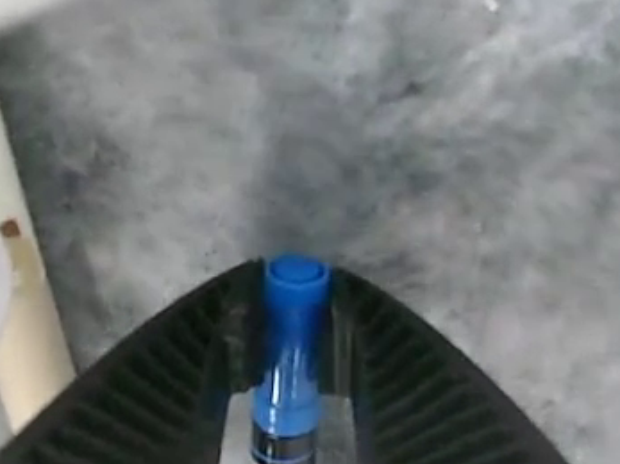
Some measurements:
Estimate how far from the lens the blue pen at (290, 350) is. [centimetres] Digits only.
11.9
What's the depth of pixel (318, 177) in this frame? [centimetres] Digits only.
11.6
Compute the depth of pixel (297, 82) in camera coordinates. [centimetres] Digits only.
11.0
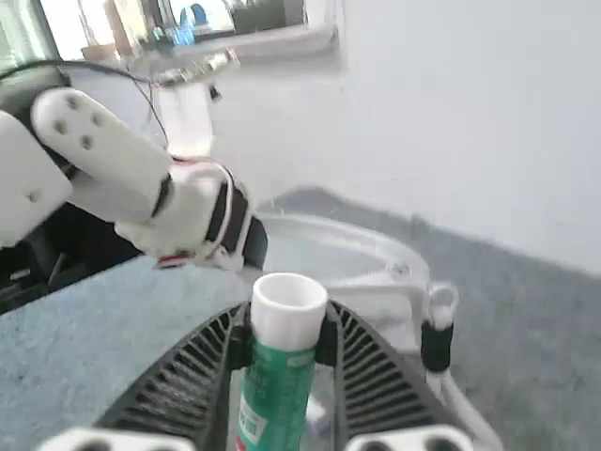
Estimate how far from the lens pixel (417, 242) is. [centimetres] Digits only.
57.1
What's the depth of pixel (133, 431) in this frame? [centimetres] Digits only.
7.6
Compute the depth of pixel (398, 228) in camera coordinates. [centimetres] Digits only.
61.5
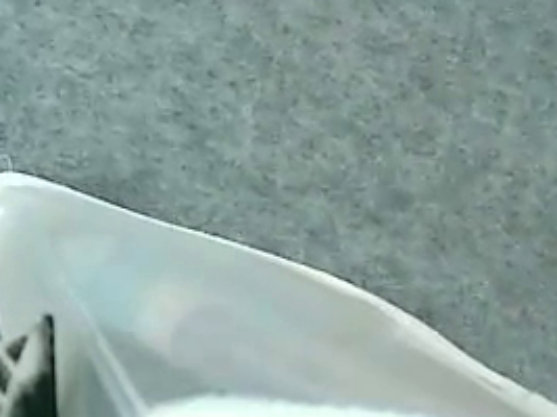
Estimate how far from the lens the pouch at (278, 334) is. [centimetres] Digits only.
27.6
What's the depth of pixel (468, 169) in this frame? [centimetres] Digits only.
32.2
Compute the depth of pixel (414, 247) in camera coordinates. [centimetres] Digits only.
30.7
